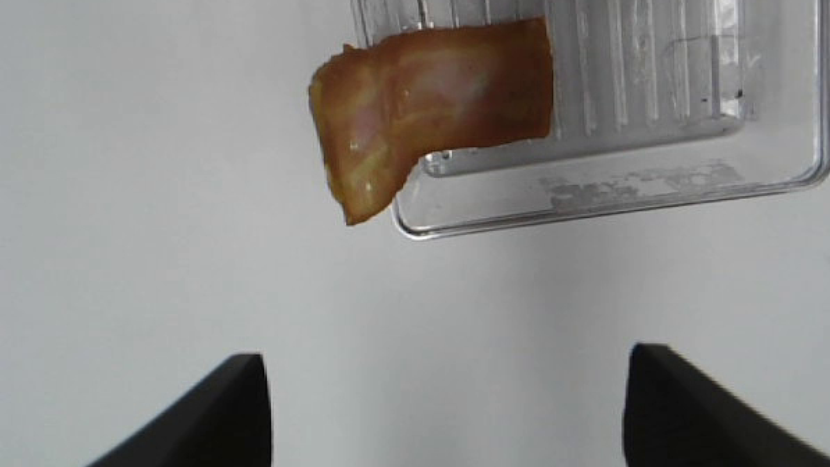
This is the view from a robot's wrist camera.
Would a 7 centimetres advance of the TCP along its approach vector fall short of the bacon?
yes
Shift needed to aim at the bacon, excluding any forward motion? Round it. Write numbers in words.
one centimetre left, three centimetres up
